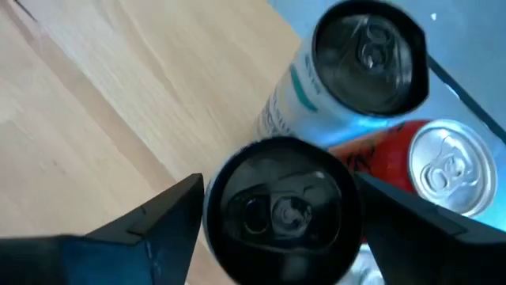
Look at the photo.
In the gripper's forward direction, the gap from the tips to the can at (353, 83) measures 0.005 m.
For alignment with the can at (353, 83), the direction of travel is right.
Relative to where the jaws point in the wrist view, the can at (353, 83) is 0.042 m up.
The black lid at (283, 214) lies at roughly 0.087 m from the camera.
